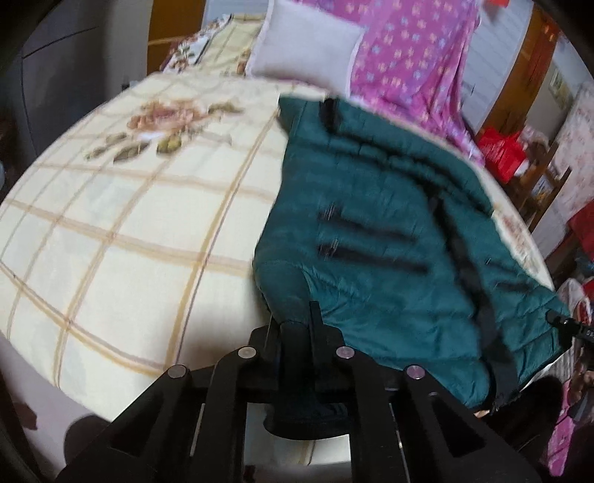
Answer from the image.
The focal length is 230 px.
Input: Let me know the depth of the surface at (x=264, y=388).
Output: 64 millimeters.
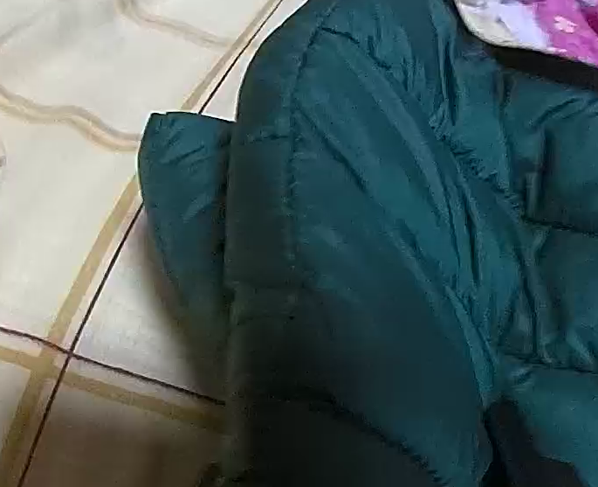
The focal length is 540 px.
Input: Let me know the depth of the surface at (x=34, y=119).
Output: 200 millimeters.
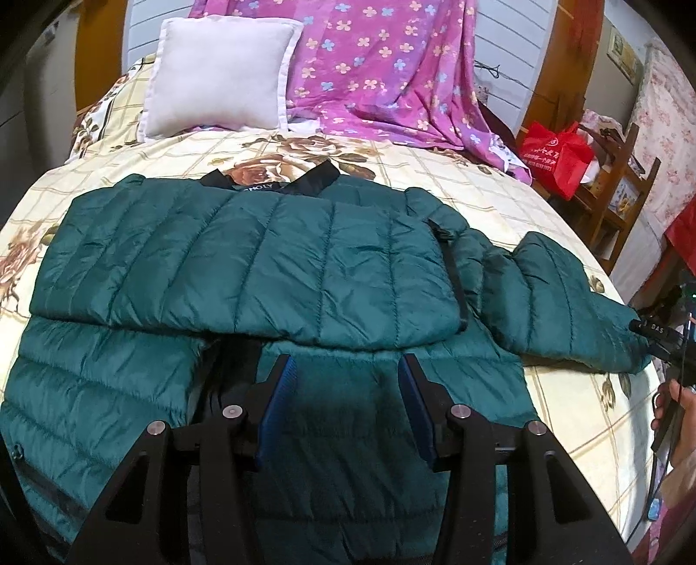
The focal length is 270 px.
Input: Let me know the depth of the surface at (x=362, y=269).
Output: 191 millimeters.
